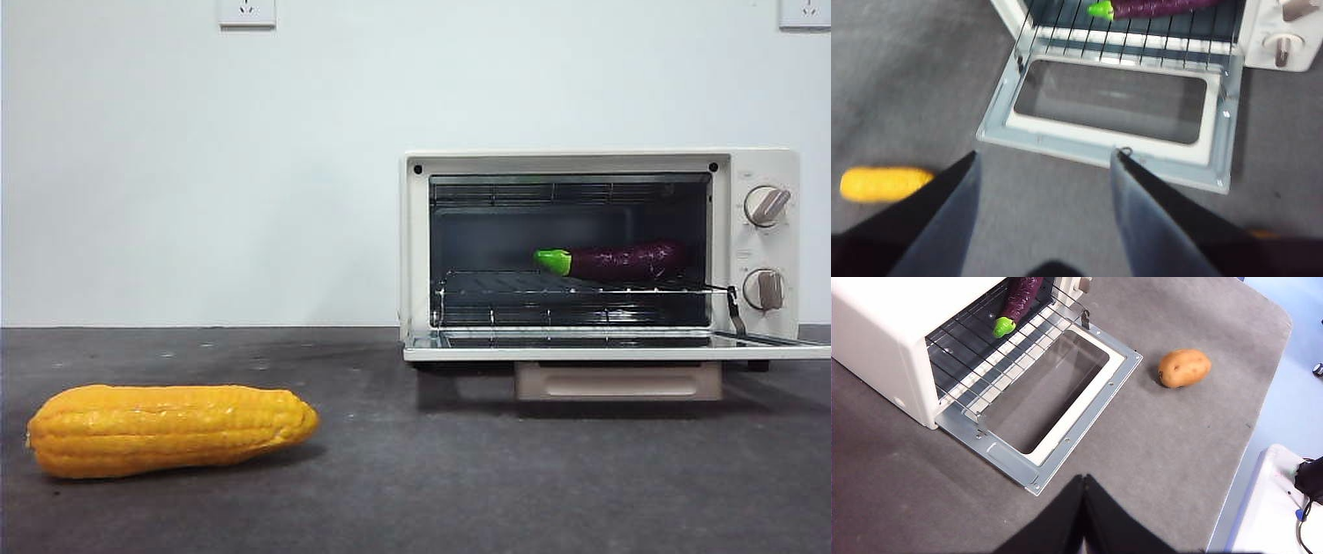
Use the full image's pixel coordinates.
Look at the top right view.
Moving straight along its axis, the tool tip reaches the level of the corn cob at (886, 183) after 0.303 meters.
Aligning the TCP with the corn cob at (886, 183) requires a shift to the left.
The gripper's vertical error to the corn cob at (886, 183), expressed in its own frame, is 0.224 meters down.
